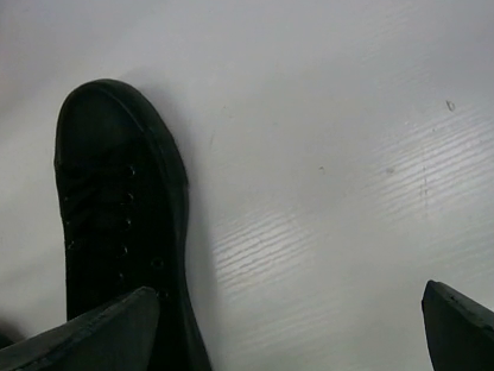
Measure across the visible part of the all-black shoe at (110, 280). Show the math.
Physical span ≈ 8.2 cm
Endpoints: (67, 286), (185, 270)
Span in the image = sqrt((185 - 67)^2 + (286 - 270)^2) = 119 px
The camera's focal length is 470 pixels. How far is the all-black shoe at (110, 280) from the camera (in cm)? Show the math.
Distance = focal length * physical span / span in the image = 470 * 8.2 / 119 = 32.4 cm
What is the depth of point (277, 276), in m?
0.319
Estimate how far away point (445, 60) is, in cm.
29.9
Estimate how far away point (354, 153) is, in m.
0.310
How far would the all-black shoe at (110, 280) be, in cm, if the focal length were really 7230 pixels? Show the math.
Distance = focal length * physical span / span in the image = 7230 * 8.2 / 119 = 498.2 cm
